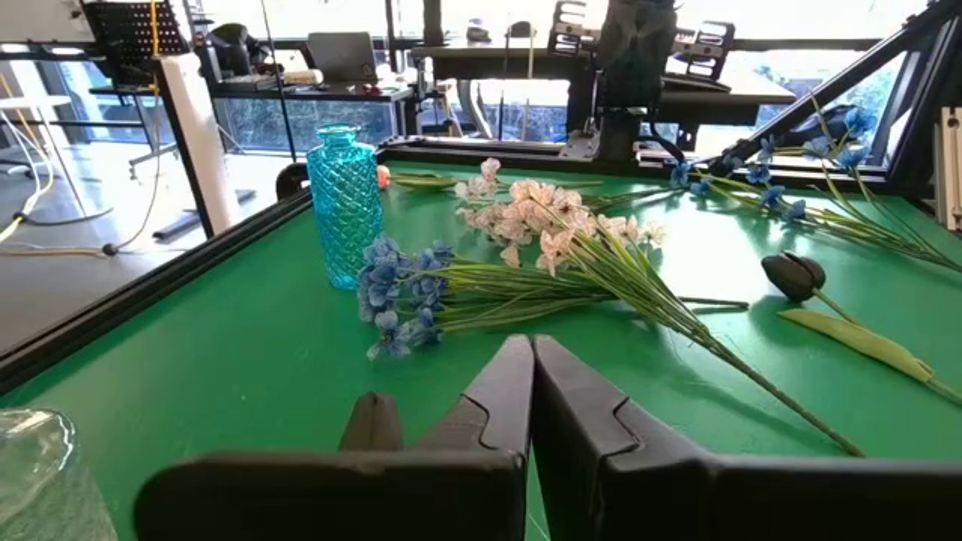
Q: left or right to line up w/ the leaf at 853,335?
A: Right.
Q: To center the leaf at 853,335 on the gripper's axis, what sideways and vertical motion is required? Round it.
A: 25 centimeters right / 10 centimeters down.
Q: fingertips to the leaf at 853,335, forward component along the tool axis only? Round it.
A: Roughly 21 centimeters.
